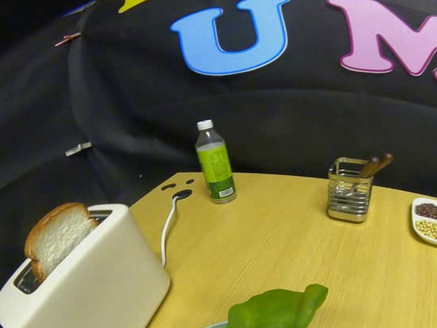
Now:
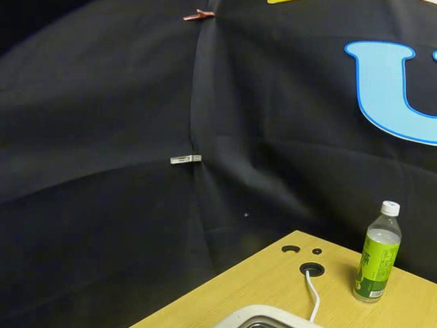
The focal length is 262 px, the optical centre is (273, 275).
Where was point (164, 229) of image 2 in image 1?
hidden
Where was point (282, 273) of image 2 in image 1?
[155, 206]
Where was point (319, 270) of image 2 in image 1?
[188, 193]
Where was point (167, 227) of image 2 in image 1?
hidden
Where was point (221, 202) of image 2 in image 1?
[116, 171]
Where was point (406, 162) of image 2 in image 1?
[236, 90]
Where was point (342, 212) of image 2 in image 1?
hidden
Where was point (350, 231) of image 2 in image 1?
hidden
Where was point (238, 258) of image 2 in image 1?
hidden
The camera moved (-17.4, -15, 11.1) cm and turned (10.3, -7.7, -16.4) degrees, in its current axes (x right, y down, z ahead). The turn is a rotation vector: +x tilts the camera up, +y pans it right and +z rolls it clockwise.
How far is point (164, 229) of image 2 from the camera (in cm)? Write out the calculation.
In image 1: hidden, so can't triangulate
Depth ≈ 70.5 cm
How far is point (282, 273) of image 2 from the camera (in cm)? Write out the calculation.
In image 1: (155, 206)
Lens distortion: too large to triangulate
Depth ≈ 55.8 cm
